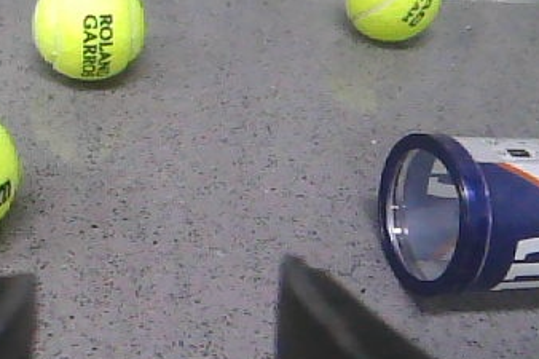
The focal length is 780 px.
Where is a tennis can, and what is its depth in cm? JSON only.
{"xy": [480, 214], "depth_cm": 32.9}
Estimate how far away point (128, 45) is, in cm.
47.1
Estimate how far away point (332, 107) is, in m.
0.503
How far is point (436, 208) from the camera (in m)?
0.380
